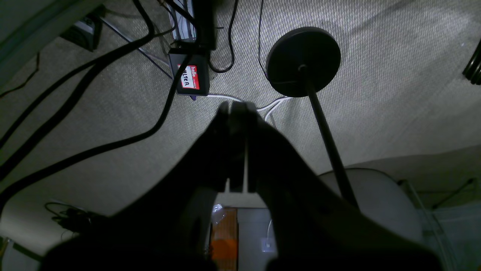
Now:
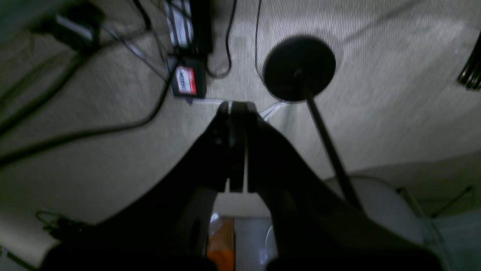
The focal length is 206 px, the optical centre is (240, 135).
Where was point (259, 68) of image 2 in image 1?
[262, 61]
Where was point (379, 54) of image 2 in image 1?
[385, 47]
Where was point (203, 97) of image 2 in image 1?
[206, 93]
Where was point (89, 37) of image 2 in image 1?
[91, 32]
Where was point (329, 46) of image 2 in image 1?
[335, 38]
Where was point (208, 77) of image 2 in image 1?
[211, 73]
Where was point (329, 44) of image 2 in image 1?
[335, 36]
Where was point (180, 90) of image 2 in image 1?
[183, 85]
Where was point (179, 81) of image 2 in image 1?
[182, 76]
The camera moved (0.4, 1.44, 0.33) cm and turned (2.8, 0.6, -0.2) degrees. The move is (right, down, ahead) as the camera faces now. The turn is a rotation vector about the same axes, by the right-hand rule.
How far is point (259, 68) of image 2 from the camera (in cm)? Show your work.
Match in image 1: (262, 61)
Lens distortion: small
Without the rotation = (262, 61) rotated by (-2.8, -0.6, 0.2) degrees = (260, 72)
Shift in y = 72 - 68 = 4 px, too small to triangulate
Estimated depth ~ 65.0 cm
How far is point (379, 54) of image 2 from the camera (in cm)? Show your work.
Match in image 1: (385, 47)
Lens distortion: small
Without the rotation = (385, 47) rotated by (-2.8, -0.6, 0.2) degrees = (379, 60)
Shift in y = 60 - 54 = 6 px, too small to triangulate
Estimated depth ~ 61.6 cm
